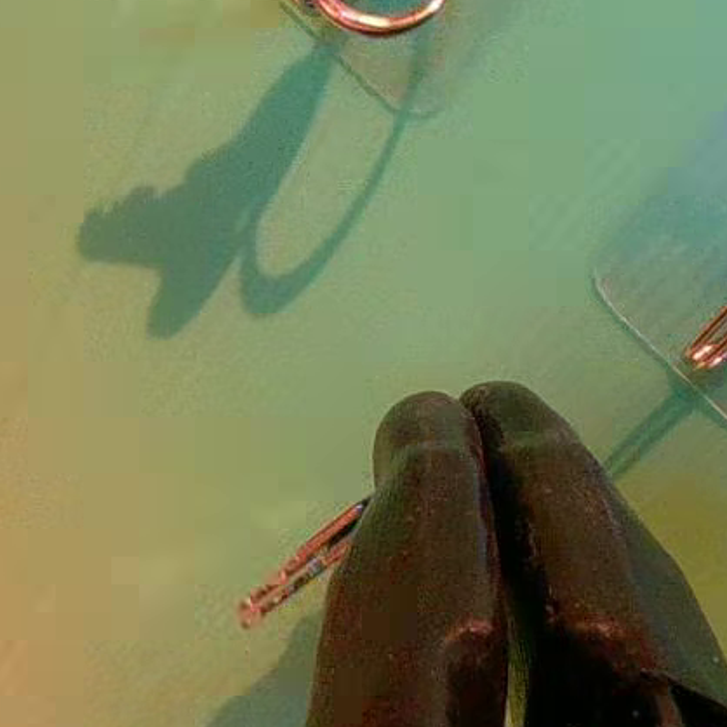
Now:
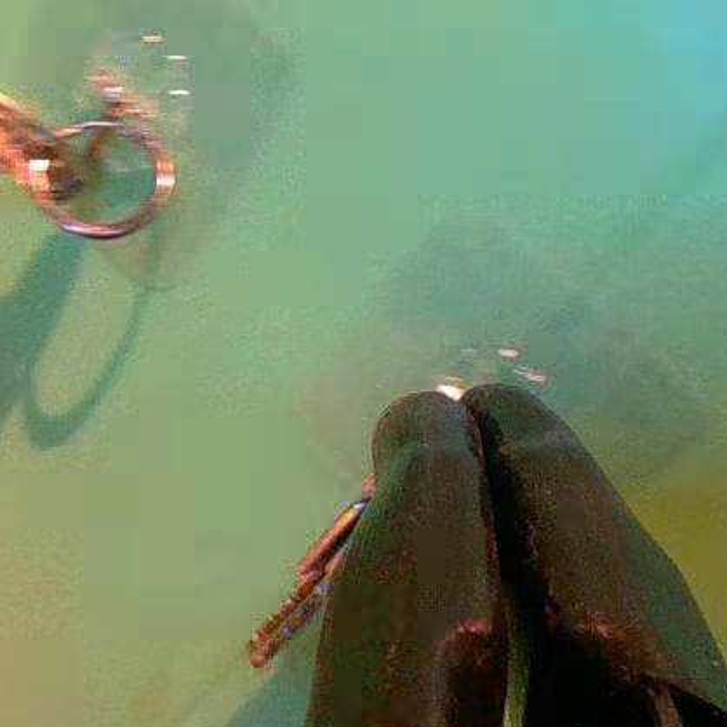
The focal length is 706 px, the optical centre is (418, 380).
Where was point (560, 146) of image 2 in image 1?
out of view
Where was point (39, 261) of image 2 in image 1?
[273, 95]
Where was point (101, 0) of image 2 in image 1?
out of view
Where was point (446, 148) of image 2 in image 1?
out of view
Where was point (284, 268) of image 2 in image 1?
[586, 74]
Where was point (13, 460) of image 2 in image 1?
[222, 328]
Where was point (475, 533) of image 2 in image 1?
on the gripper
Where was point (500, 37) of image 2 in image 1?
out of view
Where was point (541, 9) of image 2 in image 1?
out of view
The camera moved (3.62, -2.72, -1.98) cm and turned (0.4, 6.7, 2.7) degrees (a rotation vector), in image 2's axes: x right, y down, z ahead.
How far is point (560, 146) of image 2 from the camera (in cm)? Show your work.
Match in image 1: out of view, so can't triangulate
Depth ~ 10.8 cm
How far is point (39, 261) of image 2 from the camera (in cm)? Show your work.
Match in image 1: (273, 95)
Lens distortion: small
Without the rotation = (273, 95) rotated by (-0.4, -6.7, -2.7) degrees = (171, 101)
Parallax in y = 101 - 261 = -160 px
Pixels from centre = 101 - 380 = -279 px
Depth = (focal length * move down - pixels from centre * move ahead) / parallax = (706 * (-2.72) - (-279) * (-1.98)) / (-160) = (-1920.32 - 552.42) / (-160) = -2472.74 / (-160) = 15.5 cm
